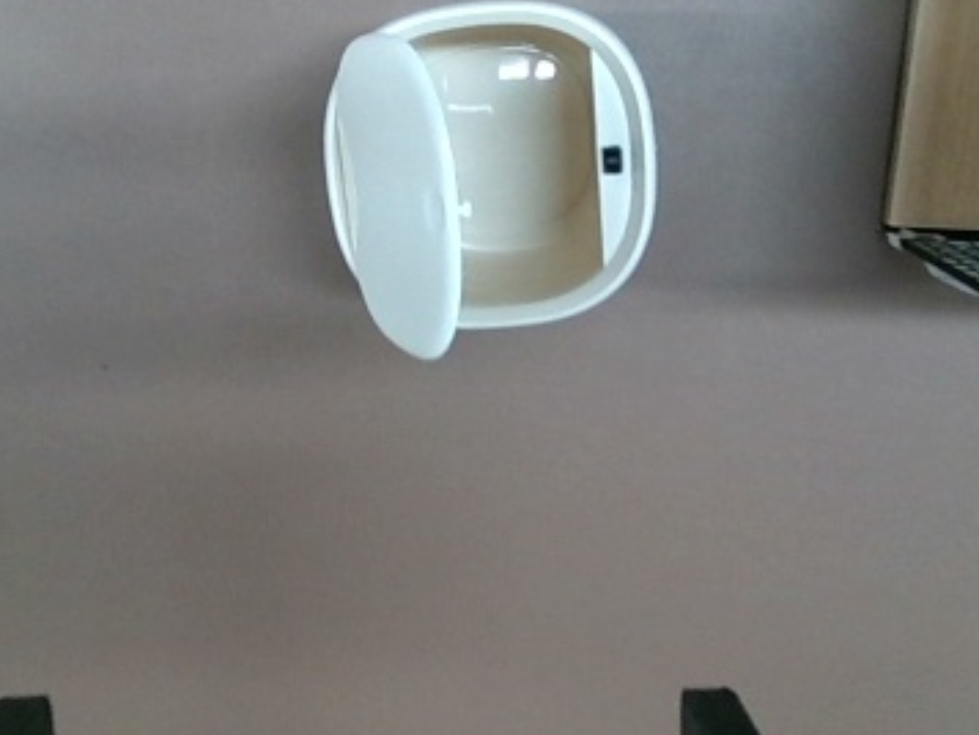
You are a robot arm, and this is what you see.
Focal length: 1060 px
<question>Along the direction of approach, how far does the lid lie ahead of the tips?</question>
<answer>Approximately 27.0 cm.</answer>
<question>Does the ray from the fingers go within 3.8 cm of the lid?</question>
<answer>Nope.</answer>
